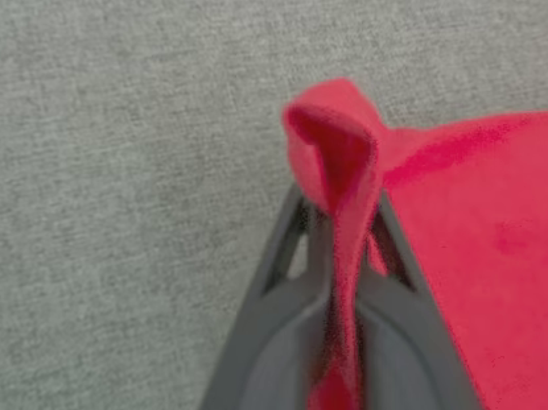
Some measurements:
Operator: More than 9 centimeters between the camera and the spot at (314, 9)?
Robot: yes
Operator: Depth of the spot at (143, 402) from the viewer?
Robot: The depth of the spot at (143, 402) is 13.3 centimeters.
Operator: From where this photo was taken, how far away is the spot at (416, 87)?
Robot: The depth of the spot at (416, 87) is 15.5 centimeters.
